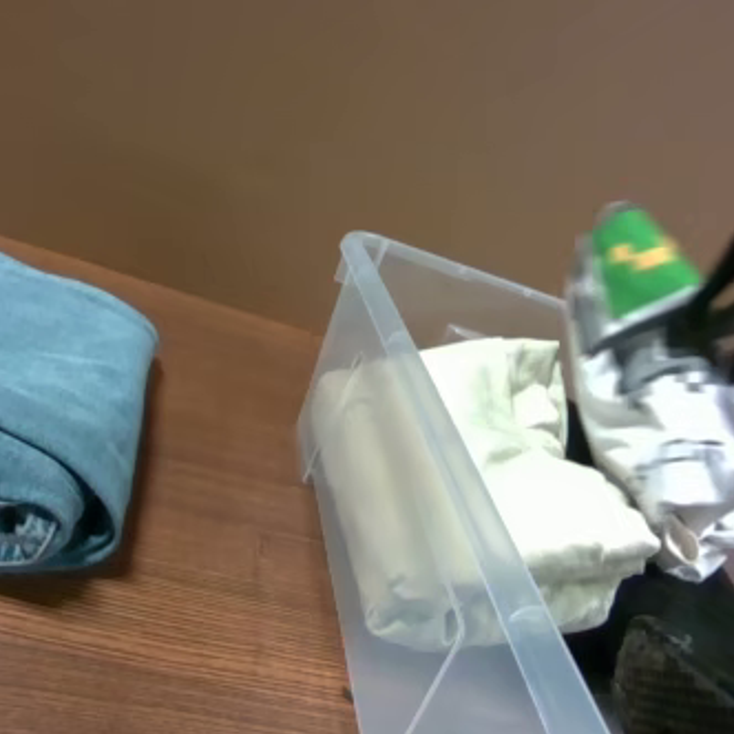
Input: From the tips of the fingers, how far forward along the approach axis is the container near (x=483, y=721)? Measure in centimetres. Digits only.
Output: 7.9
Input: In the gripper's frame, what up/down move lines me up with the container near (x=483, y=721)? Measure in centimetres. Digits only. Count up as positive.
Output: -10.9
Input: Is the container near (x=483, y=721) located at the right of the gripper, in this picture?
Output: yes
